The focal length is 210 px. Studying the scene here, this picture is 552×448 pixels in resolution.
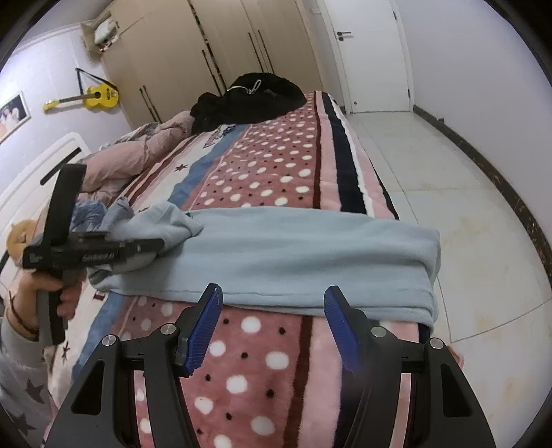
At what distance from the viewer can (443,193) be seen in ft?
2.894

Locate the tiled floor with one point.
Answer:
(466, 214)

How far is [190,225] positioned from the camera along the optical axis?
0.980 ft

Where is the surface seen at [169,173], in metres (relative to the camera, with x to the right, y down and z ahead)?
(-0.335, -0.204, 0.625)

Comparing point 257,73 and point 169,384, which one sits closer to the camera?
point 169,384

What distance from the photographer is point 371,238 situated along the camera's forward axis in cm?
20.9

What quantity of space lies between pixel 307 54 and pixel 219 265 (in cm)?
186.8

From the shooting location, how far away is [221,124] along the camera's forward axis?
2.915 ft

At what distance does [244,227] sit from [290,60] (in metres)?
1.792

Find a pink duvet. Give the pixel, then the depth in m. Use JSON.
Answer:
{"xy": [131, 159], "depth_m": 0.791}

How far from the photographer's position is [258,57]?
1.330 m

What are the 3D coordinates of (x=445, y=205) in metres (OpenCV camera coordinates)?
(0.907, -0.151, 0.823)

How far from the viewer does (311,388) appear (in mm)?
132

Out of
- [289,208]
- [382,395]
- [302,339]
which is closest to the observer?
[382,395]

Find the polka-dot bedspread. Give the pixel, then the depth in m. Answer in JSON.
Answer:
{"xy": [262, 179], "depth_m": 0.378}

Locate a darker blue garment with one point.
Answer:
(86, 214)

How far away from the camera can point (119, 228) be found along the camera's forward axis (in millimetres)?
241

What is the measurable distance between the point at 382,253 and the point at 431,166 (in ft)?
4.483

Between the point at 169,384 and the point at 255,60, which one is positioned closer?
the point at 169,384

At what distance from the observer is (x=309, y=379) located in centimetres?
13.8

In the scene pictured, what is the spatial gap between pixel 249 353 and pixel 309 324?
0.060 meters
